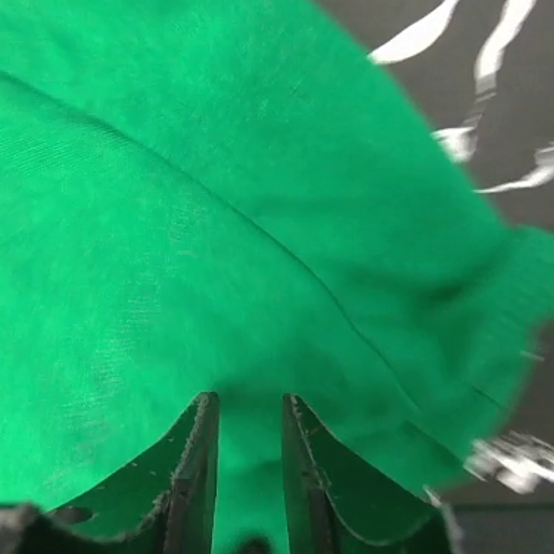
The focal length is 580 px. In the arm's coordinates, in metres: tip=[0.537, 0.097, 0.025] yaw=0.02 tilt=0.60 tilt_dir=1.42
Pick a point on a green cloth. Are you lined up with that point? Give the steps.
Green cloth: at (80, 201)
Spot straight below the gripper: (246, 399)
Gap right in the image ≈ -0.039 m
Gap up in the image ≈ 0.052 m
Image right, in the arm's axes = (cos(yaw), sin(yaw)) = (cos(0.02), sin(0.02)) = (1.000, 0.020)
Image up, in the arm's axes = (-sin(yaw), cos(yaw)) = (-0.020, 1.000)
Move = gap right × image right + gap up × image up = -0.039 × (1.000, 0.020) + 0.052 × (-0.020, 1.000) = (-0.040, 0.051) m
New position = tip + move = (0.537, 0.097) + (-0.040, 0.051) = (0.497, 0.148) m
Distance to move = √((-0.040)² + 0.051²) = 0.065 m
Lined up (within 0.02 m)? 0.065 ≥ 0.02, so no
